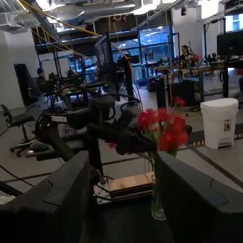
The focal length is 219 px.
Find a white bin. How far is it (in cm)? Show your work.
Pixel: (221, 121)
Edges: (218, 98), (224, 146)
Size in the image = sqrt((224 - 218)^2 + (146 - 98)^2) = 48 px
Physical size ≈ 65.7 cm
Depth = focal length * physical size / size in the image = 219 * 65.7 / 48 = 299.8 cm
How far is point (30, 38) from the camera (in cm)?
581.7
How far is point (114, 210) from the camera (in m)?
0.782
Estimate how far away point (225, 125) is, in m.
2.865
